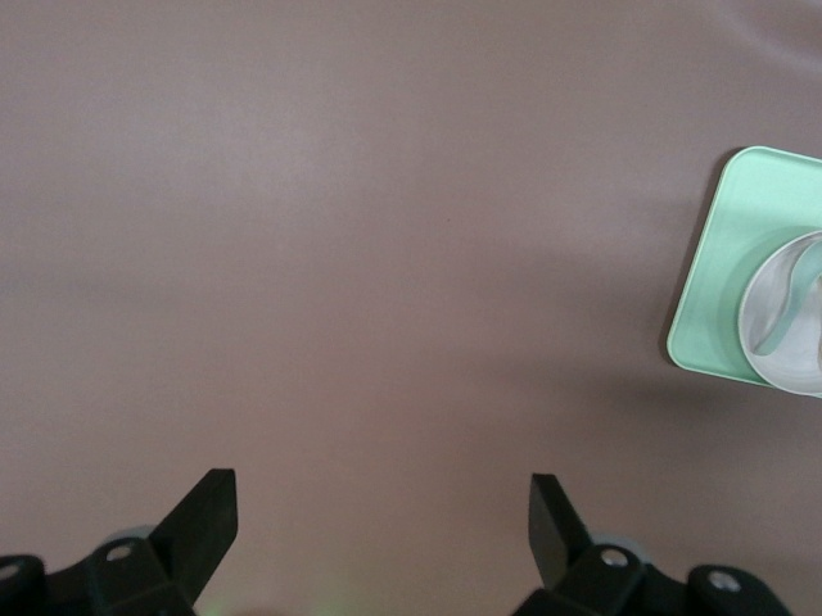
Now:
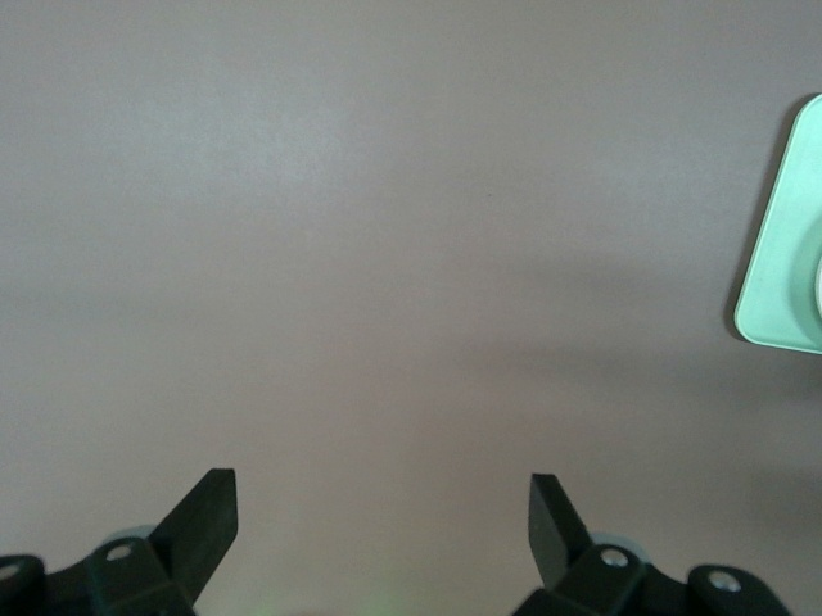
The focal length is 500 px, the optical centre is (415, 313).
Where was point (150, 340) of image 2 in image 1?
[124, 337]
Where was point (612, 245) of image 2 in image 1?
[558, 272]
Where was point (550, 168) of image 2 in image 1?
[504, 199]
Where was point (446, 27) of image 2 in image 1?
[415, 66]
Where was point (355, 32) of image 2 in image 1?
[331, 65]
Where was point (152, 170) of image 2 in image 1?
[135, 178]
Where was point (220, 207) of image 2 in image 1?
[197, 216]
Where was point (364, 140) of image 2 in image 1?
[335, 163]
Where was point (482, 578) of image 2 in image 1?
[427, 577]
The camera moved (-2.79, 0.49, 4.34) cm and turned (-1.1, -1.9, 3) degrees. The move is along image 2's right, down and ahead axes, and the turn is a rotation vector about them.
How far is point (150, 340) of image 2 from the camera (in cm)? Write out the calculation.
In image 1: (124, 337)
Lens distortion: small
Without the rotation = (124, 337) rotated by (1.1, 1.9, -3) degrees = (147, 342)
Disparity in x = 147 - 150 = -3 px, too small to triangulate
Estimated depth ~ 57.6 cm
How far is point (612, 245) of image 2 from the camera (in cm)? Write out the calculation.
In image 1: (558, 272)
Lens distortion: small
Without the rotation = (558, 272) rotated by (1.1, 1.9, -3) degrees = (574, 254)
Disparity in x = 574 - 612 = -38 px
Pixels from centre = 574 - 415 = 159 px
Depth = (focal length * move right - pixels from centre * move ahead) / disparity = (500 * (-2.79) - 159 * 4.34) / (-38) = (-1395 - 690.06) / (-38) = -2085.06 / (-38) = 54.9 cm
